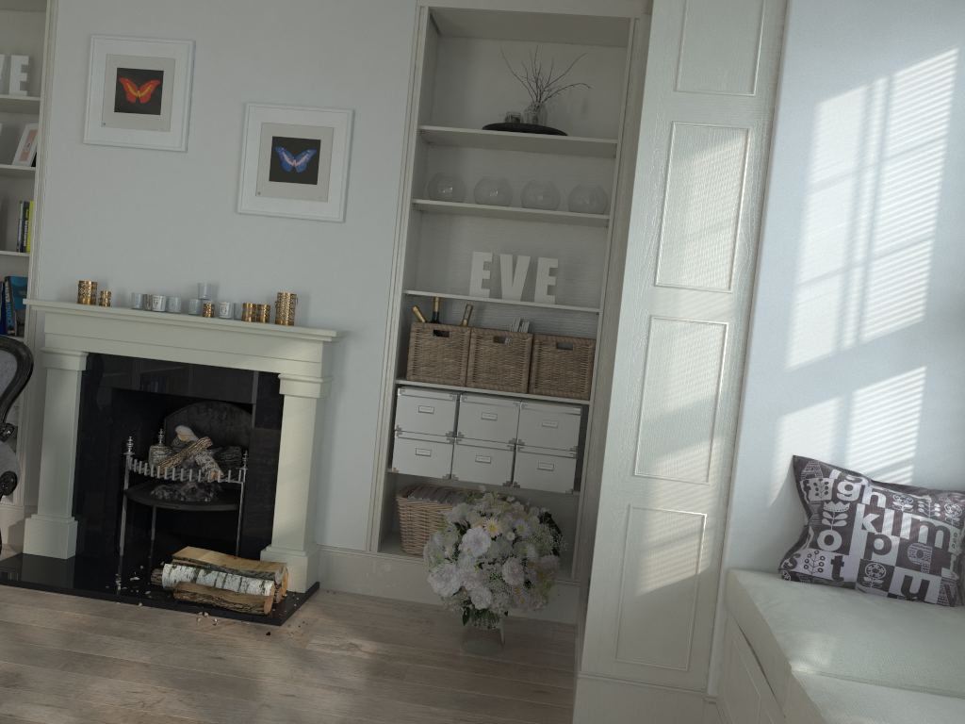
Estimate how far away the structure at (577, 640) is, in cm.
321.2
